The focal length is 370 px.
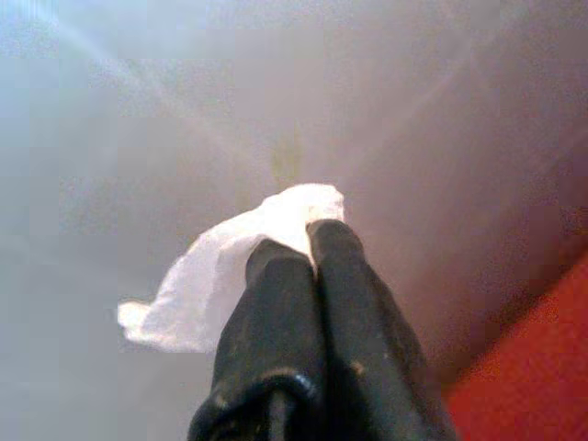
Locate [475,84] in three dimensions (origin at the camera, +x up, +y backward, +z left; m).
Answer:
(0.066, -0.177, -0.092)

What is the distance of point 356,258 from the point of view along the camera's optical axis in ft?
0.245

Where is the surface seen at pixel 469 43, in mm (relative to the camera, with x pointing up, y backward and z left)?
(79, -163, -82)

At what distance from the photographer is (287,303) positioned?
0.197 ft

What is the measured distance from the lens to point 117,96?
14.3 centimetres

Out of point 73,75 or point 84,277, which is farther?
point 84,277

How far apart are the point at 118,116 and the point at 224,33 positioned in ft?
0.176

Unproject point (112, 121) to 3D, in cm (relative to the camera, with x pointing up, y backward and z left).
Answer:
(4.0, -14.9, 7.0)

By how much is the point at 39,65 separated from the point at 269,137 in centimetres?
8.9

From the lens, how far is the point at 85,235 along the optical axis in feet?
0.593

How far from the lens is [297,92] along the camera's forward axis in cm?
16.0

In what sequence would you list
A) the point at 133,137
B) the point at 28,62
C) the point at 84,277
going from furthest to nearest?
the point at 84,277, the point at 133,137, the point at 28,62

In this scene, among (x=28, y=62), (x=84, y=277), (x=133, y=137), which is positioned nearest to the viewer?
(x=28, y=62)

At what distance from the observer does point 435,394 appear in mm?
60

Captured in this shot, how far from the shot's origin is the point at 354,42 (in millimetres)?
152

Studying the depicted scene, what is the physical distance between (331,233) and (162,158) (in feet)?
0.353

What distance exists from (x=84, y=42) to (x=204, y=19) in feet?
0.138

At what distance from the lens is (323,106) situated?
167 mm

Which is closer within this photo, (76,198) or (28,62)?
(28,62)

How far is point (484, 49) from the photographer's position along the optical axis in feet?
0.546

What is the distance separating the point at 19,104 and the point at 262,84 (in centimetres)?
9.0

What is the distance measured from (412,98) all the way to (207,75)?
96mm

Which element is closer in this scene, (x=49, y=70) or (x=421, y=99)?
(x=49, y=70)
